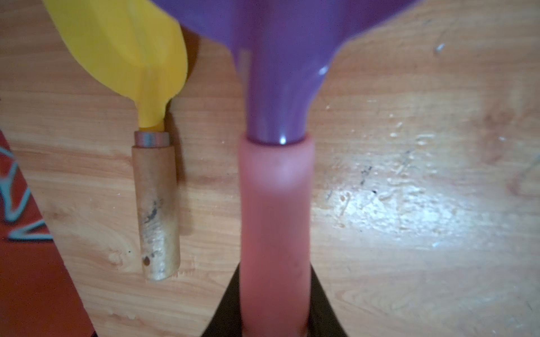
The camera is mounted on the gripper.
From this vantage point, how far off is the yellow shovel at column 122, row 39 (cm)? 10.2 cm
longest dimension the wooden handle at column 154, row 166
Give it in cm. 7.9 cm
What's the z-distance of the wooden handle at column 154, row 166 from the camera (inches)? 4.4 in
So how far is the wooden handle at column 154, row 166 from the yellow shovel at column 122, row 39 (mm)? 67 mm
